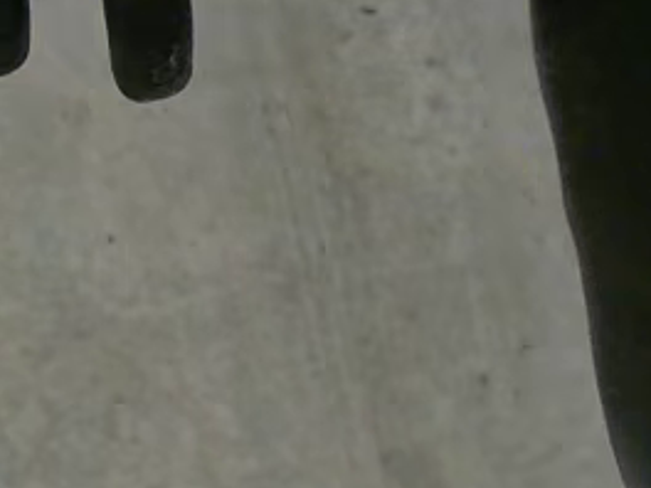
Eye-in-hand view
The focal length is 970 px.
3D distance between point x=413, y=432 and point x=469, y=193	0.175 m
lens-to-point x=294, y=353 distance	0.679 m
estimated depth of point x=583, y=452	0.739 m
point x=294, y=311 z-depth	0.681 m
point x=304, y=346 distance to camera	0.682 m
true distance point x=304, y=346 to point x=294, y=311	0.025 m
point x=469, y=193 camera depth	0.720 m
